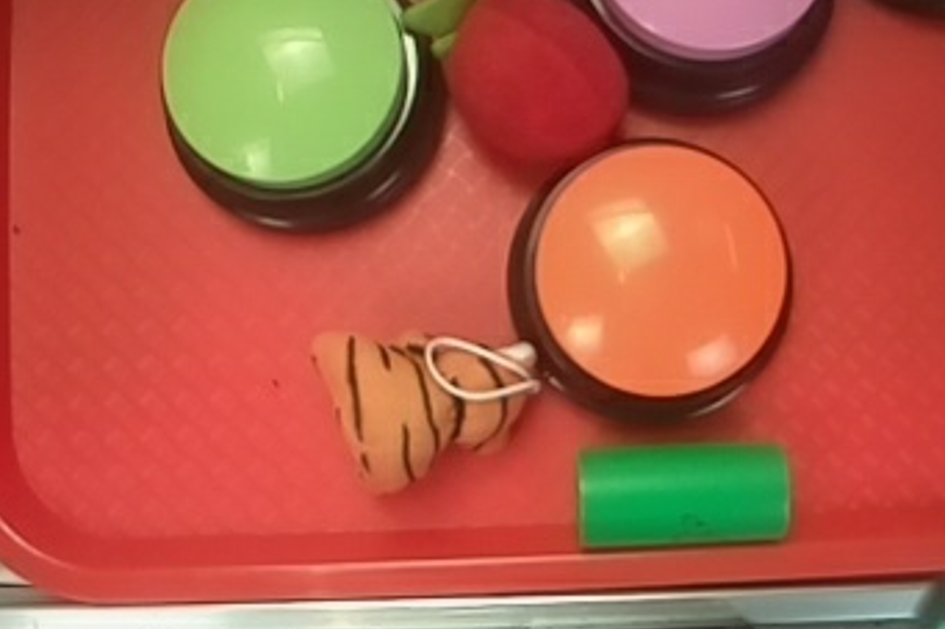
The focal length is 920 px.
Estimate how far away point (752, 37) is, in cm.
26.7
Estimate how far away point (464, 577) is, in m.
0.276
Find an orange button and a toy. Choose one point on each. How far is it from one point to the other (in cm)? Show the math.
Orange button: pixel (658, 270), depth ≈ 25.8 cm
Toy: pixel (411, 405), depth ≈ 25.0 cm
Offset in the image plane ≈ 7.8 cm
Depth offset = 25.8 - 25.0 = 0.8 cm
Straight-line distance = √(offset in the image plane² + depth offset²) = √(7.8² + 0.8²) = 7.8 cm
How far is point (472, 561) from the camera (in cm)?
27.7
